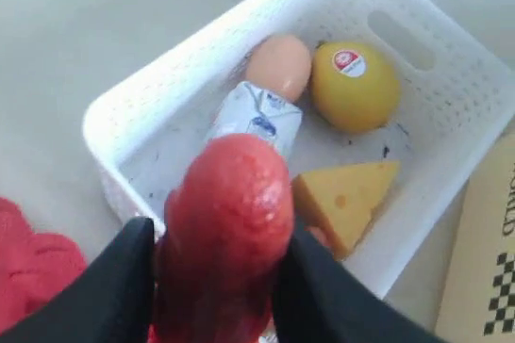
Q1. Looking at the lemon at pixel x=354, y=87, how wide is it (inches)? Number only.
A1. 2.3

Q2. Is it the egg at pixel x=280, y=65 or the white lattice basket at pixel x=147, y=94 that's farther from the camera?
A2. egg

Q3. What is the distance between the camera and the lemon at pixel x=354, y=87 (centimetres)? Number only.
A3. 29.6

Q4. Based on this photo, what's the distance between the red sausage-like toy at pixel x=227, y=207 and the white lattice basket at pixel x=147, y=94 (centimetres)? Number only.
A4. 15.9

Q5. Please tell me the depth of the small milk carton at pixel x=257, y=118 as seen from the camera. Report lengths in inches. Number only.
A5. 10.4

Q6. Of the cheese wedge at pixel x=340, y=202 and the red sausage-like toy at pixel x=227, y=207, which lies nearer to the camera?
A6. red sausage-like toy

